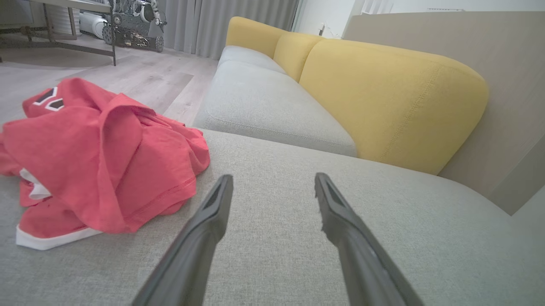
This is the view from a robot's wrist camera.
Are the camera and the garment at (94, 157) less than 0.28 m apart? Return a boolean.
True

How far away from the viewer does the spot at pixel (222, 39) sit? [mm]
Approximately 3207 mm.

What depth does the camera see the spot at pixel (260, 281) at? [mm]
Approximately 197 mm.

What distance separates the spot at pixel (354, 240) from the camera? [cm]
Approximately 6.7 cm.

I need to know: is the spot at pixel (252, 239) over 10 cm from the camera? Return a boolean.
True

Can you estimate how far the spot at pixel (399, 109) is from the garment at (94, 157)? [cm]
Approximately 74.8 cm.

